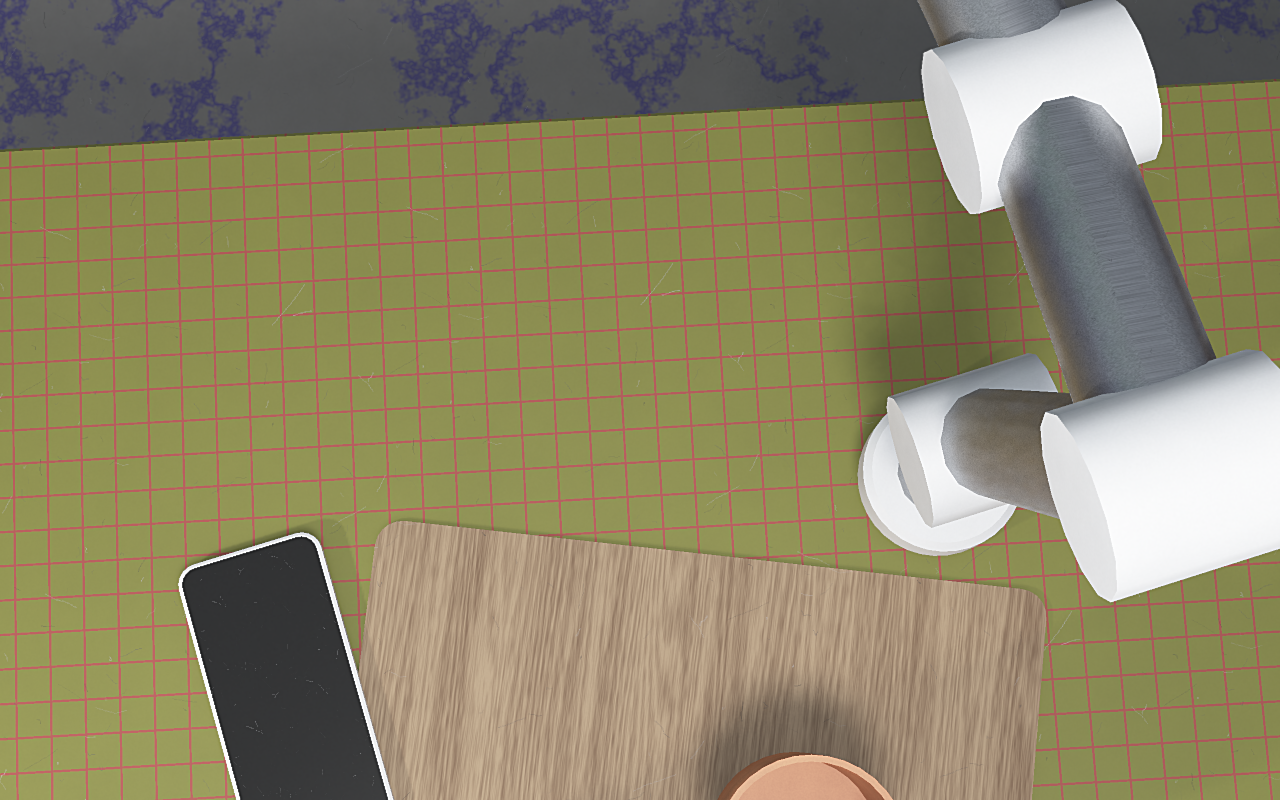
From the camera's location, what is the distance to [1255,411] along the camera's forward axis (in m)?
0.62

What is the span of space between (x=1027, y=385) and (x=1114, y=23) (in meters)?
0.22

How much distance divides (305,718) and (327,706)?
12 millimetres

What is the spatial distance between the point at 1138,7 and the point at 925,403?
105.3 cm

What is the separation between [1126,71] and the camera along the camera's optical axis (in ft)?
2.33

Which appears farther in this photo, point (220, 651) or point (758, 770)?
point (220, 651)

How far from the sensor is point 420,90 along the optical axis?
6.038 feet

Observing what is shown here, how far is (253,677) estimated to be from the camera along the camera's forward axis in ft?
3.43

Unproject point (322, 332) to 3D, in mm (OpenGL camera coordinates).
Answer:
(-163, 35, -1083)

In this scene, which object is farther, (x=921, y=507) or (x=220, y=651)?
(x=220, y=651)

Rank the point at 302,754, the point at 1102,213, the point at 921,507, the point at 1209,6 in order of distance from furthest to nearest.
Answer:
the point at 1209,6
the point at 302,754
the point at 921,507
the point at 1102,213

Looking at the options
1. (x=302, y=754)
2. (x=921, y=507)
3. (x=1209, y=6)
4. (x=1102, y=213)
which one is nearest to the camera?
(x=1102, y=213)

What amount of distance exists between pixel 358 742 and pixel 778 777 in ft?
0.68

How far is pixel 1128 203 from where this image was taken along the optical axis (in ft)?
2.24

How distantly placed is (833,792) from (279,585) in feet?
0.96

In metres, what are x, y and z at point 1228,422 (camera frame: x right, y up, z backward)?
(0.172, -0.007, -0.616)

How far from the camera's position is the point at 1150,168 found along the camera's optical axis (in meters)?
1.09

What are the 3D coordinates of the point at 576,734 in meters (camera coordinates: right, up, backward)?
(-0.032, -0.166, -1.049)

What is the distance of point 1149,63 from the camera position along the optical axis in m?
0.71

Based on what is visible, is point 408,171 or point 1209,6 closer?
point 408,171

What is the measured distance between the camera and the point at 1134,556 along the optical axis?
61.5cm

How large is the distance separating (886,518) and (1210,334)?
200 millimetres

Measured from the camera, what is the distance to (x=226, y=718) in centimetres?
104.3
